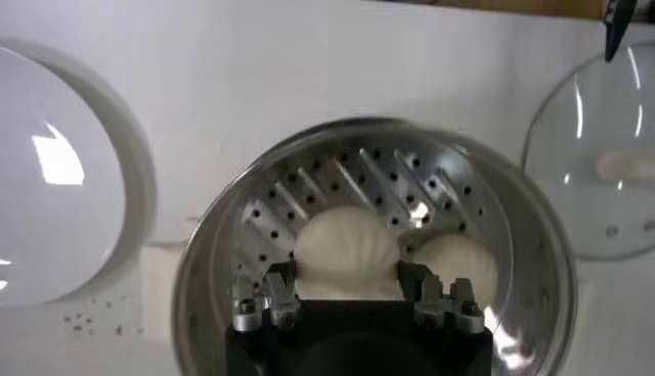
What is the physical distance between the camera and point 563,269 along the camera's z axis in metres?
0.242

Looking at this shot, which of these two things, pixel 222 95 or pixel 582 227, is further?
pixel 582 227

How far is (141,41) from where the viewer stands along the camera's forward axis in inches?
15.37

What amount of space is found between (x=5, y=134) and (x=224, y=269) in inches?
13.45

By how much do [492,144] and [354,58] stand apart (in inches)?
8.36

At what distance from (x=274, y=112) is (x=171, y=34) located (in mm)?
149

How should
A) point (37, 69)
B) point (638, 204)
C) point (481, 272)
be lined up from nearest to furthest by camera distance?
point (481, 272), point (37, 69), point (638, 204)

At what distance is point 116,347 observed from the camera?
0.480m

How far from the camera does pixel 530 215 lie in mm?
248

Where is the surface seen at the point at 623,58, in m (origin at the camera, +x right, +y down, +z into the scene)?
(0.370, -0.166, 0.421)

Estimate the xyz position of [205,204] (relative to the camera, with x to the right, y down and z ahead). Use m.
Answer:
(-0.166, 0.020, 0.439)

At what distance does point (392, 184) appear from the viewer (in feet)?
0.962

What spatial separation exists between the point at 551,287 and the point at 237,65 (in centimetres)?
39.1

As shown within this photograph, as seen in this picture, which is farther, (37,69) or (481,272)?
(37,69)

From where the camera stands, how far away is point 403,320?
0.504 ft

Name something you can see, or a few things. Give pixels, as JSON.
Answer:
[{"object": "steamed baozi", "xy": [346, 250]}]

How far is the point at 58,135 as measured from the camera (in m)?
0.401

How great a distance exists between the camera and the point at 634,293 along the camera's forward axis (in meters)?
0.502
